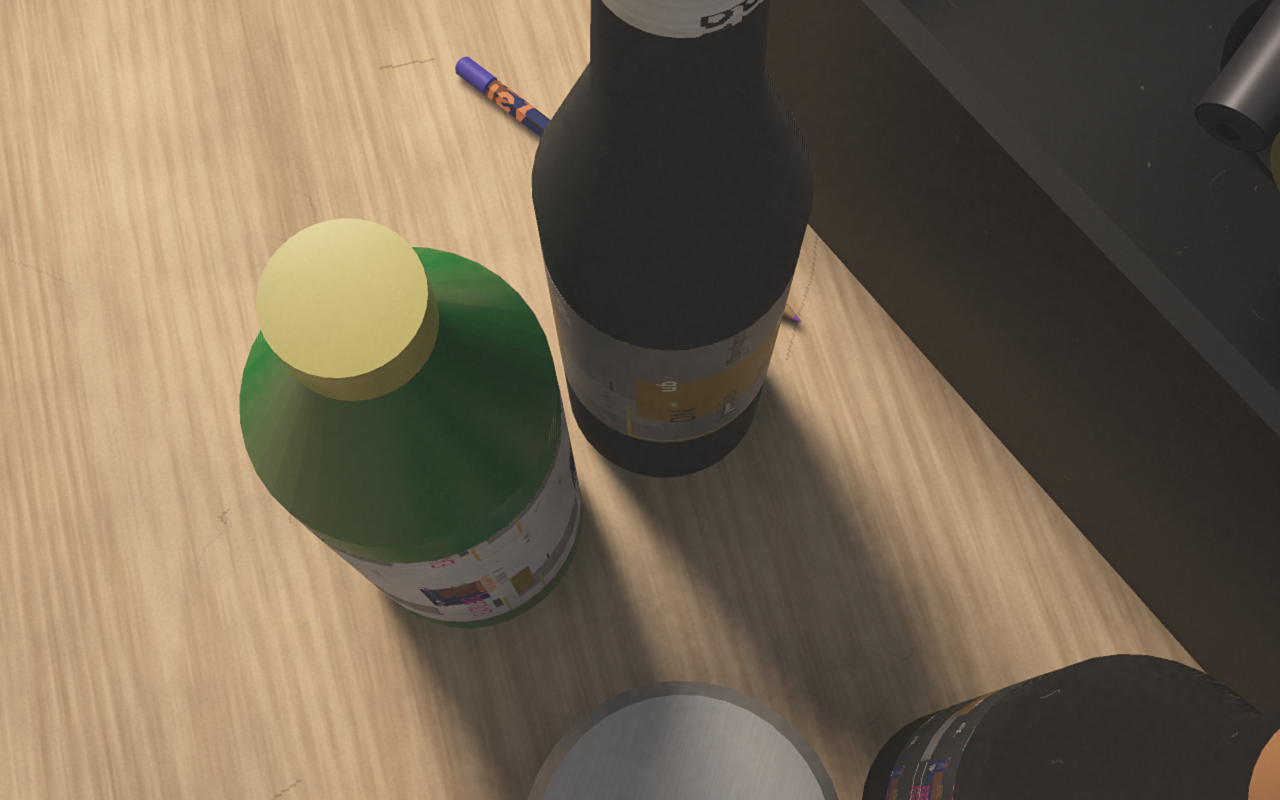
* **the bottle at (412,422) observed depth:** 24.7 cm.
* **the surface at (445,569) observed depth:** 29.5 cm.
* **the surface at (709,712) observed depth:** 34.2 cm.
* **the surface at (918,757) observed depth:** 30.5 cm.
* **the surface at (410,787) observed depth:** 37.0 cm.
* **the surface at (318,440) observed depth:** 25.0 cm.
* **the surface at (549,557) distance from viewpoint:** 34.9 cm.
